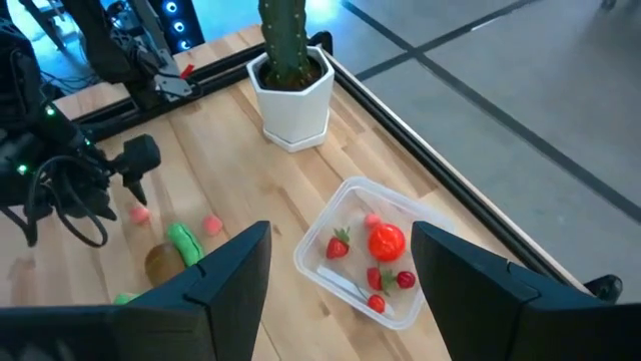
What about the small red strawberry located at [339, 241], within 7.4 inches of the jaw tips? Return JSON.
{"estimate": false}
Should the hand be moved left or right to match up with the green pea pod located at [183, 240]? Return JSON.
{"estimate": "left"}
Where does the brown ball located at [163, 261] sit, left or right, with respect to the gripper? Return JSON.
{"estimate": "left"}
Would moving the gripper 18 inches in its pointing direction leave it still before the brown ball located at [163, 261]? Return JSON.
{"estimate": false}
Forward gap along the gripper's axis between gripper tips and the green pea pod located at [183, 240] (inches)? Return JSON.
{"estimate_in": 13.0}
